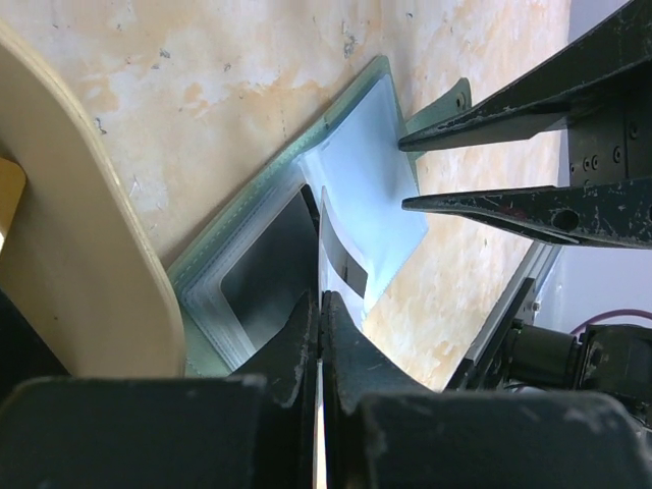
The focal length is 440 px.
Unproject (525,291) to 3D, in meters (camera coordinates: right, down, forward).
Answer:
(0.225, 0.054, 0.499)

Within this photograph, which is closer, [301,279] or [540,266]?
[301,279]

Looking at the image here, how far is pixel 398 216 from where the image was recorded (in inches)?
9.04

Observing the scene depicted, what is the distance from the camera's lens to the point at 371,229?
0.688 ft

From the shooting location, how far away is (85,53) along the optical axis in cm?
10.4

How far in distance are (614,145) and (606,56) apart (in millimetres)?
43

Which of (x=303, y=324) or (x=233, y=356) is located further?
(x=233, y=356)

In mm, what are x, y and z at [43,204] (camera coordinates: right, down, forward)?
(-57, -8, 87)

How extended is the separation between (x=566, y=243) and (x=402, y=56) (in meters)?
0.119

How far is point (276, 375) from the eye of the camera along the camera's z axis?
7.9 cm

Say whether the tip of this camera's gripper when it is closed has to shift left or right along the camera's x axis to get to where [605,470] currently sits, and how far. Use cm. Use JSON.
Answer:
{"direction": "right", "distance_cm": 2.1}

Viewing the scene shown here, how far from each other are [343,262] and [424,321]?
132mm

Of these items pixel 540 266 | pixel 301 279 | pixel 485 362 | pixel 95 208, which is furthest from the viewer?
pixel 540 266

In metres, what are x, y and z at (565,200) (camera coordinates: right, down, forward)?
(0.083, -0.015, 0.152)

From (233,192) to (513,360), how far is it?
391 millimetres

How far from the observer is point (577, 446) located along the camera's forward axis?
0.099 feet

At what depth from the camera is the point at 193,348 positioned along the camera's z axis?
13.4cm

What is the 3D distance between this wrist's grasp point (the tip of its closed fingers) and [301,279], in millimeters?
13

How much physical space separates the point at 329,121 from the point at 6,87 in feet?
0.411

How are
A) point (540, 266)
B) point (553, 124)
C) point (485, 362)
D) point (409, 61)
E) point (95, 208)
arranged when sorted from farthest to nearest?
point (540, 266) > point (485, 362) > point (409, 61) > point (553, 124) > point (95, 208)

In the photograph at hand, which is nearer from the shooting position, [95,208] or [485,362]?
[95,208]

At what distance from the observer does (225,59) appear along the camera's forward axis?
0.136 meters

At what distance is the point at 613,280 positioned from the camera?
684mm

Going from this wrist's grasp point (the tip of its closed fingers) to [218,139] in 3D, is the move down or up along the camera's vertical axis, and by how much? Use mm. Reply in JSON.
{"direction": "up", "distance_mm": 53}

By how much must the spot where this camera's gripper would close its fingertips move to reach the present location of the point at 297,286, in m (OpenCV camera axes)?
(-0.008, -0.004, 0.008)

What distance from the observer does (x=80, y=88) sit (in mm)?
104

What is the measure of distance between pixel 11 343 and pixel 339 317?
7.3 centimetres
